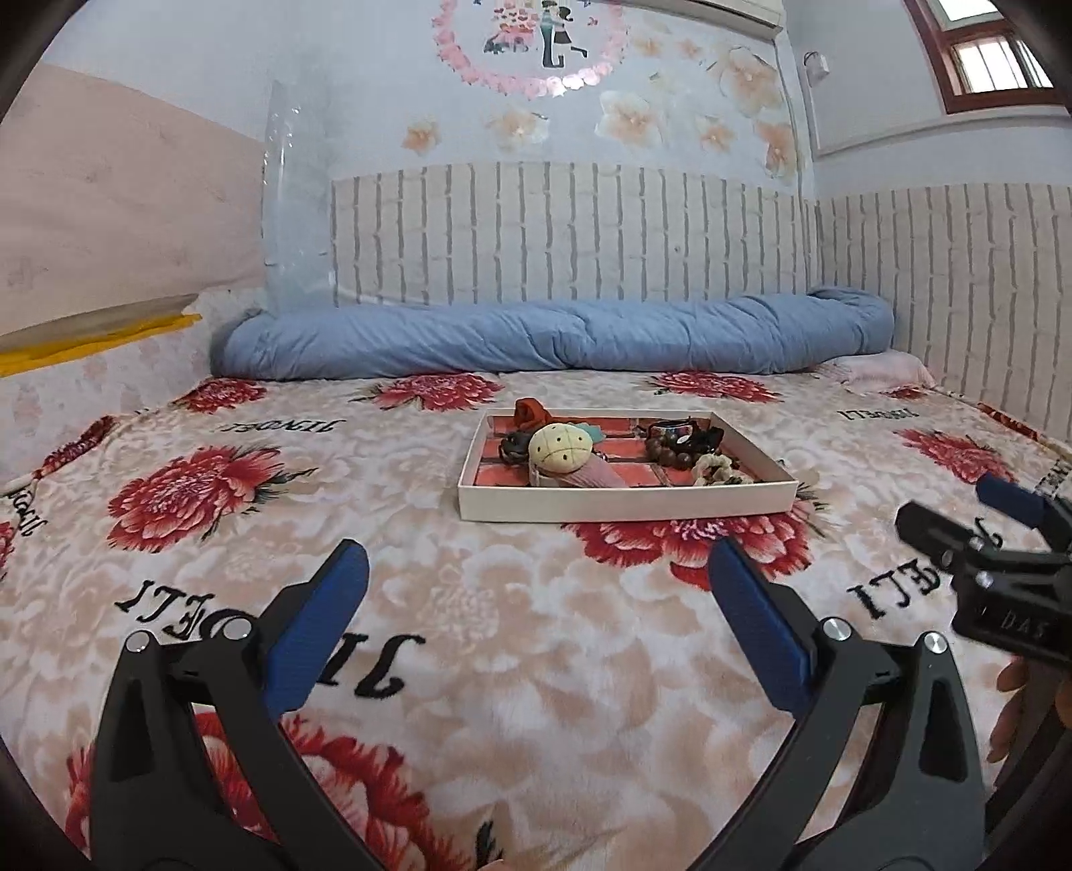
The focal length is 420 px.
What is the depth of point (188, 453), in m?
0.47
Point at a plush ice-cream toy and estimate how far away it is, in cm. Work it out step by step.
Position in the image: (560, 449)
Edges: (528, 445), (592, 452)
Span in the image = √((592 − 528)² + (452 − 445)²) = 64 px
True span ≈ 5.9 cm
Depth = focal length × true span ÷ span in the image = 420 × 5.9 ÷ 64 = 38.7 cm
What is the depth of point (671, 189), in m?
1.21
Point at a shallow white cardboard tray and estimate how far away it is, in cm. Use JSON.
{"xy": [776, 491], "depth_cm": 35.1}
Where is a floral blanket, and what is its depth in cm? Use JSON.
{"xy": [541, 697], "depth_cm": 19.0}
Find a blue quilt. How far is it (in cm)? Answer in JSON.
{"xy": [776, 333], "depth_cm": 93.5}
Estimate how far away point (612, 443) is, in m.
0.54
